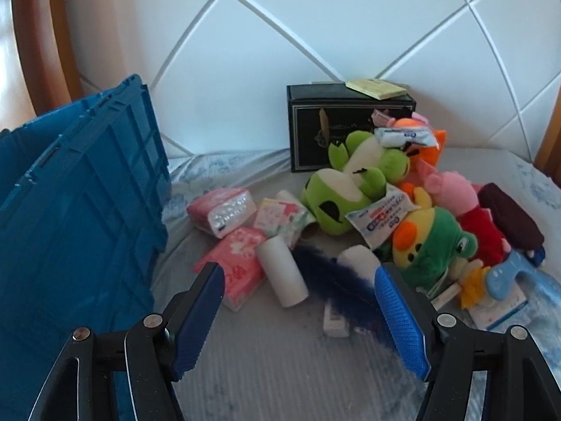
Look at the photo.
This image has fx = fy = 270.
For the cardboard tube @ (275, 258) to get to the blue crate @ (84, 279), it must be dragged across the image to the left.
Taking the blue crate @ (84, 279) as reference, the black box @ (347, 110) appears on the right side in the photo.
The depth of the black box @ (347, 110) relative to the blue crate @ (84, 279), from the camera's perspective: farther.
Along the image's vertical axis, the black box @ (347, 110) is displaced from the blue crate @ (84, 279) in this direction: up.
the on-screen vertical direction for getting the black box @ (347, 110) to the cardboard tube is down
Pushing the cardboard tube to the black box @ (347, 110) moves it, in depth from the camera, farther
